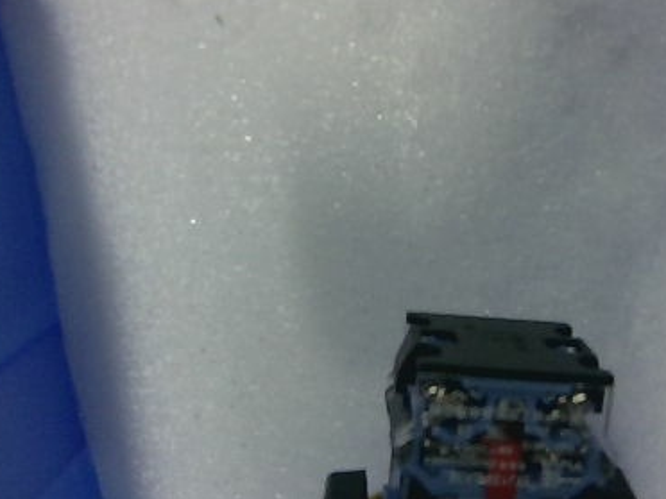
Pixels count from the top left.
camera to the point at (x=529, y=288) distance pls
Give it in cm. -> 18.8 cm
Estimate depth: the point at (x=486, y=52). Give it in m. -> 0.177 m
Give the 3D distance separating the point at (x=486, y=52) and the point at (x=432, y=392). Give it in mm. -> 79 mm
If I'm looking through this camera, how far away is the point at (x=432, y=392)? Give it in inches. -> 5.4 in
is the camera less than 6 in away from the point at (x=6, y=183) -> no
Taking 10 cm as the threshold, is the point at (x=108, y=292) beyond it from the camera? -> yes
